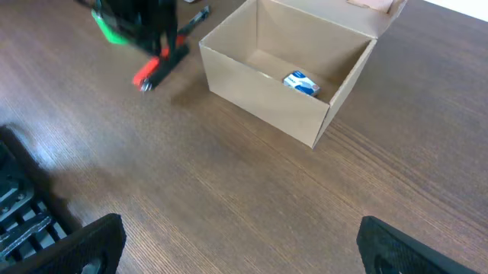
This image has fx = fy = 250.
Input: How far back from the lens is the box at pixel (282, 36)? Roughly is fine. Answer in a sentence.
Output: The z-distance from the camera to the box at pixel (282, 36) is 408 mm.
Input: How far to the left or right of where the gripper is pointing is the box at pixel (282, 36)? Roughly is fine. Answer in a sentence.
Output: The lateral shift required before the jaws line up with the box at pixel (282, 36) is 65 mm right.
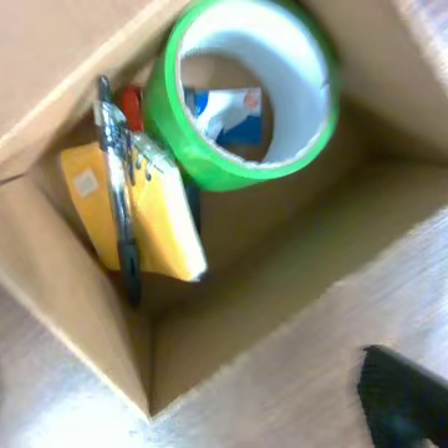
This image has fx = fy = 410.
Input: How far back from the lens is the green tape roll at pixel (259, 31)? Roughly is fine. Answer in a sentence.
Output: The z-distance from the camera to the green tape roll is 204 mm.
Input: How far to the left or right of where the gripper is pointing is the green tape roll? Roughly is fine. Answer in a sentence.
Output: The lateral shift required before the jaws line up with the green tape roll is 40 mm right.
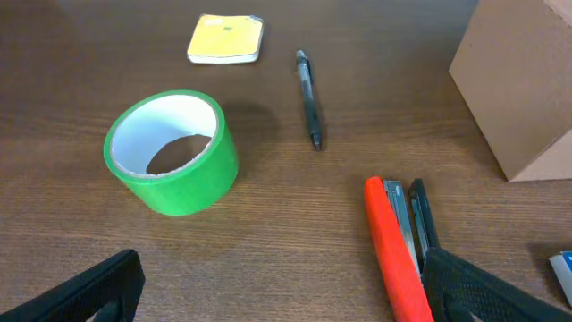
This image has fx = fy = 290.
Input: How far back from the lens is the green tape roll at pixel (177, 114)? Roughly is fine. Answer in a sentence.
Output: The z-distance from the camera to the green tape roll is 246 mm.
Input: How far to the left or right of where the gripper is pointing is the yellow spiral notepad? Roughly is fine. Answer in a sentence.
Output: The lateral shift required before the jaws line up with the yellow spiral notepad is 71 mm left.
